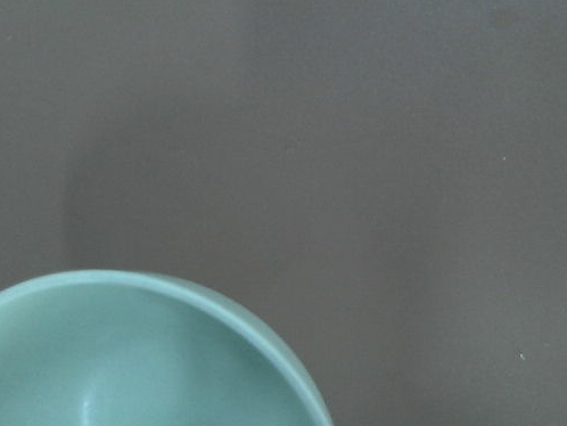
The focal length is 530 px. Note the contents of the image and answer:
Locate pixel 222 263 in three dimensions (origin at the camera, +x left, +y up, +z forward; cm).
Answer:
(3.0, -2.5, 26.4)

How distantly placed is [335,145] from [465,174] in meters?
0.061

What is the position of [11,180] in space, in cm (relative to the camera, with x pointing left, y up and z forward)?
(14.4, 1.7, 28.3)

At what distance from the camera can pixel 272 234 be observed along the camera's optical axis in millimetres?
258

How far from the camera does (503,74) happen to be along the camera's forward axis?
0.764ft

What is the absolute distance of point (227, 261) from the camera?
0.263m

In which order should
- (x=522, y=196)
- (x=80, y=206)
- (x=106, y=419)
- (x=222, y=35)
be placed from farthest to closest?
(x=80, y=206) → (x=222, y=35) → (x=522, y=196) → (x=106, y=419)

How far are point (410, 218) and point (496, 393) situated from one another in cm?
9.1

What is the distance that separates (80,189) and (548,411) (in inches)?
9.94

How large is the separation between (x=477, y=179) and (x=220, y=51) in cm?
13.6

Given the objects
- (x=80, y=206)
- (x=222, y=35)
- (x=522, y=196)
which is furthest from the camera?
(x=80, y=206)

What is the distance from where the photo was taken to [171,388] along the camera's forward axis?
209 mm

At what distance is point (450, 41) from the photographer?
0.236m

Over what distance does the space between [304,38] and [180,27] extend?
6.2cm

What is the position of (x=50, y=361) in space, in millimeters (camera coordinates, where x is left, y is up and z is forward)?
(88, -56, 201)

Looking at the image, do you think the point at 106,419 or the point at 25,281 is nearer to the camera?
the point at 106,419

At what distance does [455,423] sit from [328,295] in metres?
0.085

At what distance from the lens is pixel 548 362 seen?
23.8 centimetres

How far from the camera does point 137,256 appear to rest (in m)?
0.272

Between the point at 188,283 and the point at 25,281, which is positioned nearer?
the point at 188,283

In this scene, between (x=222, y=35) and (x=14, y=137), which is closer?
(x=222, y=35)

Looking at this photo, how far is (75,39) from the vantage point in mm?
270

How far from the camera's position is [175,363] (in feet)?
0.684
